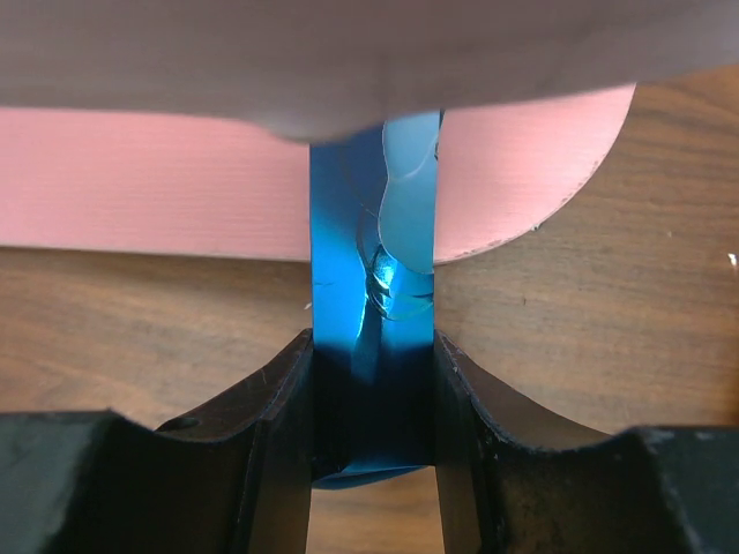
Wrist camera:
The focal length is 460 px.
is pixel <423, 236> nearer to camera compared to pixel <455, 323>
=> Yes
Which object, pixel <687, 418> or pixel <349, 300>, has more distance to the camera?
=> Pixel <687, 418>
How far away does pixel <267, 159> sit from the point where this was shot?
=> Around 182 mm
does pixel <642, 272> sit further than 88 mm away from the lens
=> Yes
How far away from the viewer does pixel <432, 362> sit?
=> Around 128 mm
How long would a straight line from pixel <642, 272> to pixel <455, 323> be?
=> Around 85 mm
